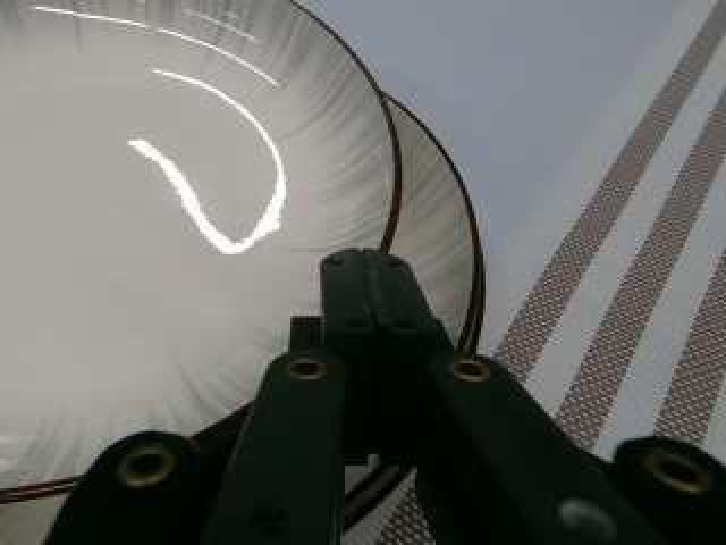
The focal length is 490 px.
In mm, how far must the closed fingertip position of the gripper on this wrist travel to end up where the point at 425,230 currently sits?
45

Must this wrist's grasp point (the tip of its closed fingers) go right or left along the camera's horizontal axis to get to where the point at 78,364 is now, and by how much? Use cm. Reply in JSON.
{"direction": "left", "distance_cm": 7.7}

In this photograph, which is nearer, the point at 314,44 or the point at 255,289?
the point at 255,289

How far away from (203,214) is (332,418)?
0.424ft

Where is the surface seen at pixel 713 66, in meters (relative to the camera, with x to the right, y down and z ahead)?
(0.167, -0.099, 0.252)

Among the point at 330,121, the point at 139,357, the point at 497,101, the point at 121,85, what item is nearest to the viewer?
the point at 139,357

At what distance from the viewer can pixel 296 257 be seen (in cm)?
16.4

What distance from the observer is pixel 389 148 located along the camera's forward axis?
0.527 feet

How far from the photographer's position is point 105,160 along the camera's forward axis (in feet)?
0.601

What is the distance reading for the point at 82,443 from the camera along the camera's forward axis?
0.360ft

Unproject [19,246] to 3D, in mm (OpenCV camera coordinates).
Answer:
(-118, -9, 158)

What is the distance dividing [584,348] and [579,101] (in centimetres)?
13.2

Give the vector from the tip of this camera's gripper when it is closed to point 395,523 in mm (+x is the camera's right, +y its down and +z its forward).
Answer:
(10, 56, 11)

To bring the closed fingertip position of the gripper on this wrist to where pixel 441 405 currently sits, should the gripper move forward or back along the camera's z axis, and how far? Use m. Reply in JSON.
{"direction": "back", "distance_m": 0.046}

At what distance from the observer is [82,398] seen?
0.395 ft

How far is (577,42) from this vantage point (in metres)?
0.267

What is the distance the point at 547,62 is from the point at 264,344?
0.685 feet

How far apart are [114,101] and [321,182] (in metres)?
0.104

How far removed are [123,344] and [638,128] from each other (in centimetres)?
22.1

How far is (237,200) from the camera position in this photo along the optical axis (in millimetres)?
176

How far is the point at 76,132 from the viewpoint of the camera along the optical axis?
0.192 meters

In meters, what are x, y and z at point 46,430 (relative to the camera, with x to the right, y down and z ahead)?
(-0.076, 0.038, 0.112)

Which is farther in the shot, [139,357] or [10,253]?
[10,253]

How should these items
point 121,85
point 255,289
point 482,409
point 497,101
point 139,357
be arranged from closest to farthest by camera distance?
point 482,409 → point 139,357 → point 255,289 → point 121,85 → point 497,101

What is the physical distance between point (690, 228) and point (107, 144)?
0.727 ft

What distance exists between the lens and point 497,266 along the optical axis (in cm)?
17.5

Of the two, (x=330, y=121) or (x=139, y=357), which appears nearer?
(x=139, y=357)
